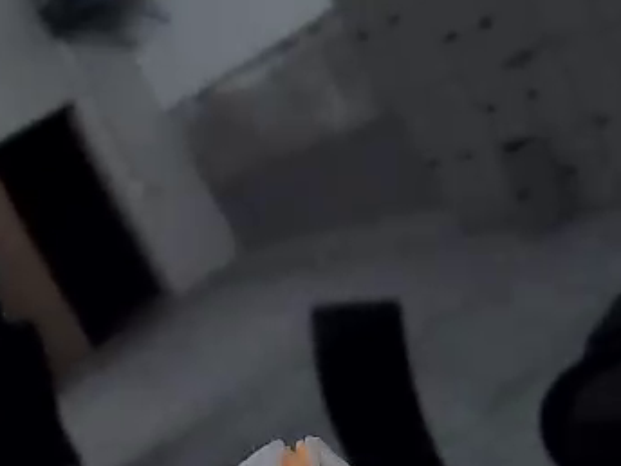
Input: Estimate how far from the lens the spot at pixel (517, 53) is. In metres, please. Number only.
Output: 4.66
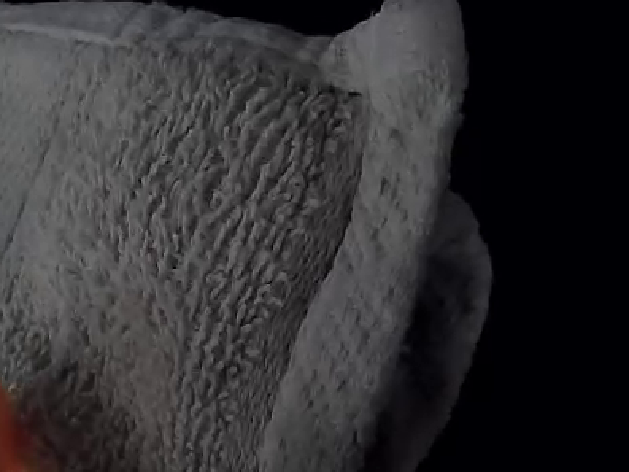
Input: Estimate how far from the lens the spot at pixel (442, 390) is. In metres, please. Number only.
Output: 0.12
